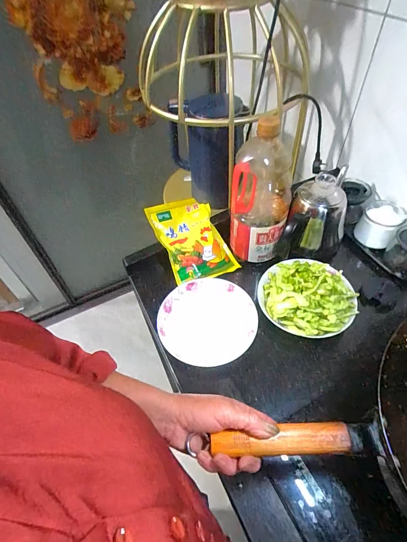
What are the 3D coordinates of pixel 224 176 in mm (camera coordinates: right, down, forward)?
(66, -297, 977)

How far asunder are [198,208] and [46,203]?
2.894 feet

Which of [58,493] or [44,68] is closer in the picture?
[58,493]

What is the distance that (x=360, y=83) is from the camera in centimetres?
65.9

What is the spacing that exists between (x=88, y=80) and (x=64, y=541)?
3.783ft

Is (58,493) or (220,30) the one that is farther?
(220,30)

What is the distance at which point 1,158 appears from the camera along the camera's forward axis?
1.05m

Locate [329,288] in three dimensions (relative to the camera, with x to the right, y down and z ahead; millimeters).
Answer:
(218, 31, 539)

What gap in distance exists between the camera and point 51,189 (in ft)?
4.10

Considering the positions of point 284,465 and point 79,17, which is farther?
point 79,17

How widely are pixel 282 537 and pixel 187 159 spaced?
0.88 m

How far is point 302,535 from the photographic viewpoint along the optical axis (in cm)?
39.6

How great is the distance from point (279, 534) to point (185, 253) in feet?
1.52

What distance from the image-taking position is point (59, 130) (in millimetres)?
1086

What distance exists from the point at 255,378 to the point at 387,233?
0.41 m

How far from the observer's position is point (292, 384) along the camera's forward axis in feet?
1.70

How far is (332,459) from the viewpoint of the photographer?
17.02 inches

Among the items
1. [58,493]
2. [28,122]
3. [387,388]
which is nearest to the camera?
[58,493]

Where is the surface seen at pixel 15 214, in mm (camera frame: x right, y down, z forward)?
(-693, -208, 1156)

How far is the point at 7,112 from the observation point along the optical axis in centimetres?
96.4

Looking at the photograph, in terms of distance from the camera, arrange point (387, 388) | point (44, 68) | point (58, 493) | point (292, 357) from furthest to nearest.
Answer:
point (44, 68) > point (292, 357) > point (387, 388) > point (58, 493)

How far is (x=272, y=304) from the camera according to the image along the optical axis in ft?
1.83

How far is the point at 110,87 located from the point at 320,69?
2.157ft
